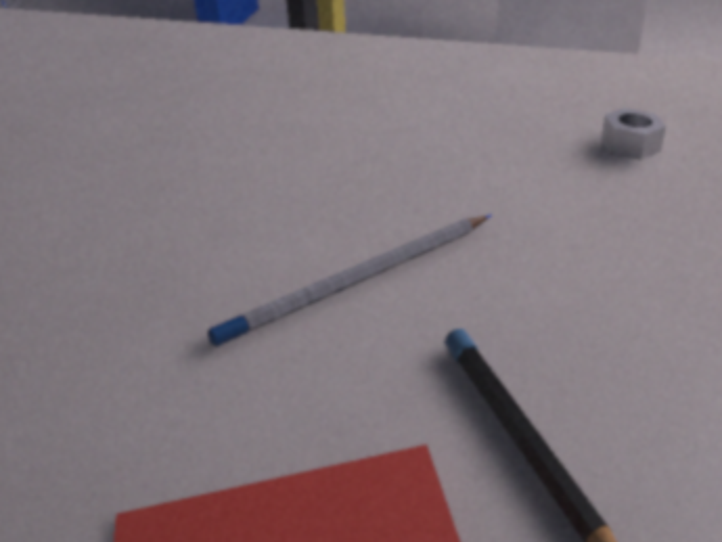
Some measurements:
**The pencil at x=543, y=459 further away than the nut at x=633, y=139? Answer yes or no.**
No.

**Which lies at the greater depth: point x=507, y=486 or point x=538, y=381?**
Point x=538, y=381.

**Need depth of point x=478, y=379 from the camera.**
~266 millimeters.

